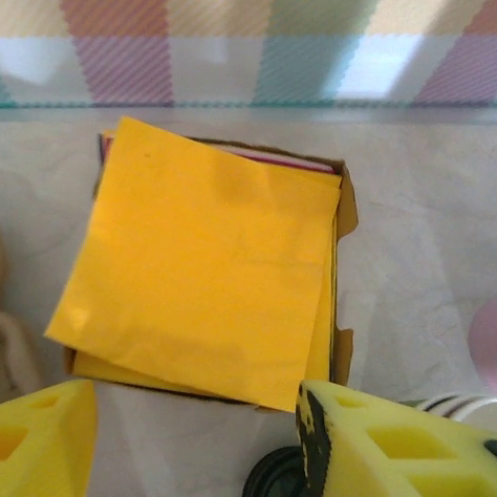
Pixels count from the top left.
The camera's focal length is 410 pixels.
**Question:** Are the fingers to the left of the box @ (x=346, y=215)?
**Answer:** yes

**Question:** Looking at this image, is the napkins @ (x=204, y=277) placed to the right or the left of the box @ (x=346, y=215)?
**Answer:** left

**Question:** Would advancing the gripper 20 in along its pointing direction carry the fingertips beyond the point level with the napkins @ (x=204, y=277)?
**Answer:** yes

